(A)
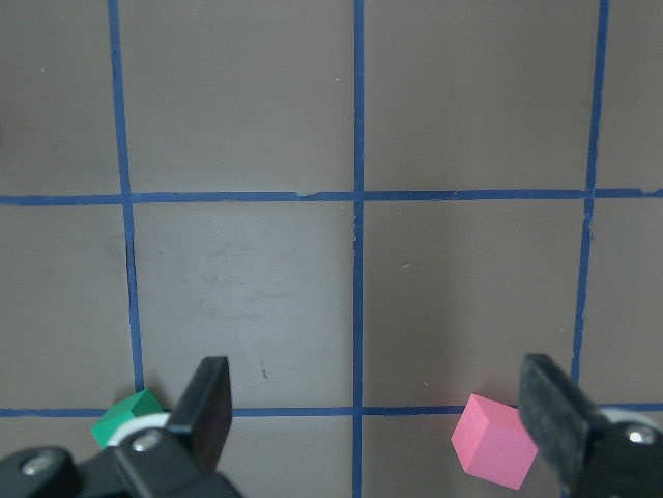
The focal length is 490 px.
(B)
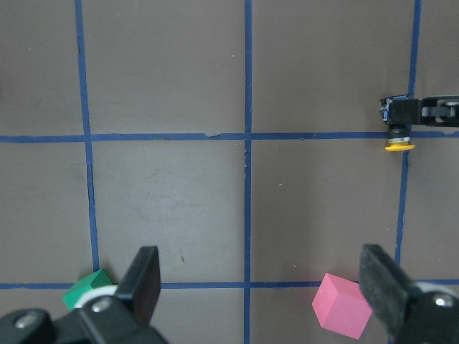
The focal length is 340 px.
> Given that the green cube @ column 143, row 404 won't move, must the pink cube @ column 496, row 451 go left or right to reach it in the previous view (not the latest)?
Left
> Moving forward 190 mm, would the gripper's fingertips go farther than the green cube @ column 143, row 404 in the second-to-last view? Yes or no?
No
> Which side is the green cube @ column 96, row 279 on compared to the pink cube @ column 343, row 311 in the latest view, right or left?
Left
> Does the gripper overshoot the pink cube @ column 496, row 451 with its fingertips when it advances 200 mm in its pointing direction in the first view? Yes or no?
No
